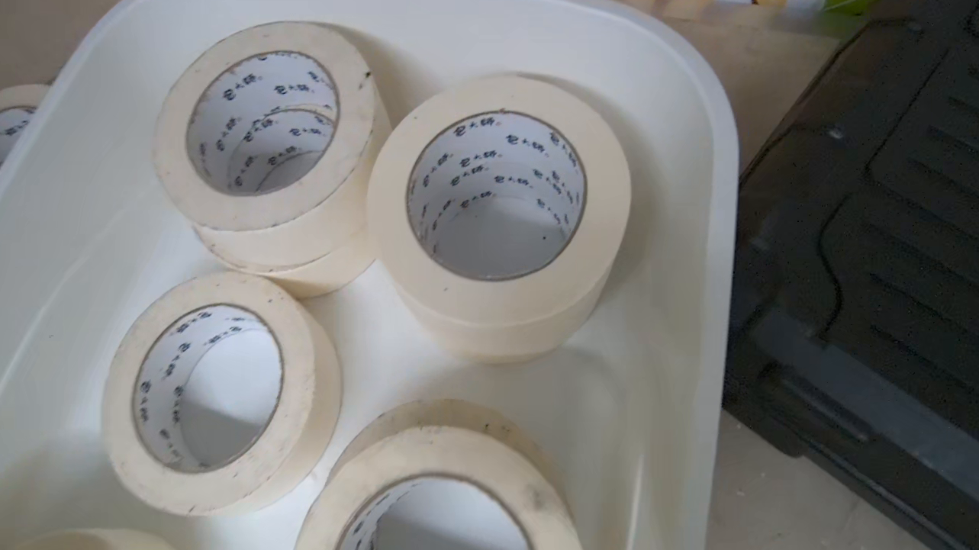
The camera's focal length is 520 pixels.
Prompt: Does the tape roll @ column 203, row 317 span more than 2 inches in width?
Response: yes

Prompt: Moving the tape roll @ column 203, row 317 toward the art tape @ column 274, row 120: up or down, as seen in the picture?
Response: up

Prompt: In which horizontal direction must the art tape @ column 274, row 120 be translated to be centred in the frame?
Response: right

